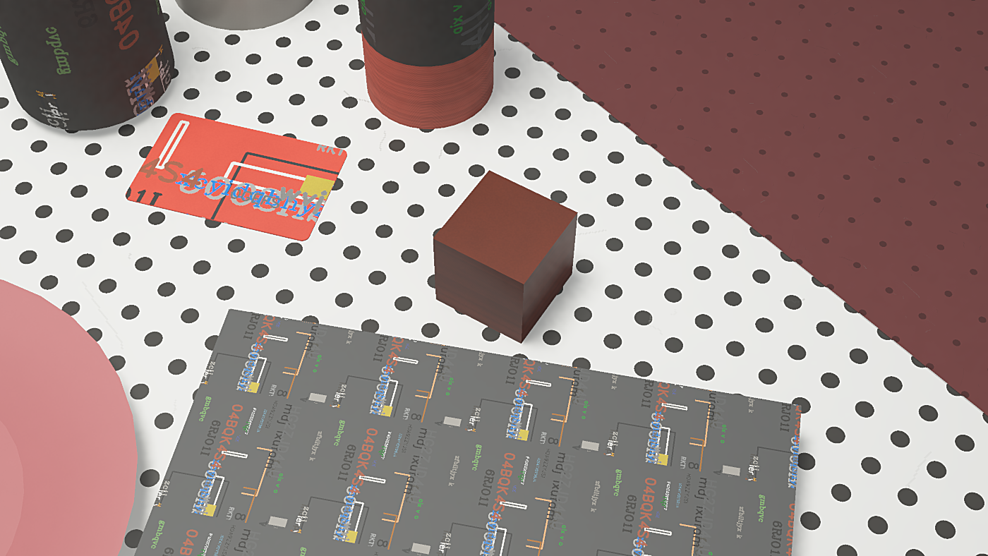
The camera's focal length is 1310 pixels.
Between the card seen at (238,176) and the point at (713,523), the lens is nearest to the point at (713,523).
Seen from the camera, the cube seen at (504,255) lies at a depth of 50.8 centimetres.
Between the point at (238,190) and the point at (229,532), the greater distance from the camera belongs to the point at (238,190).
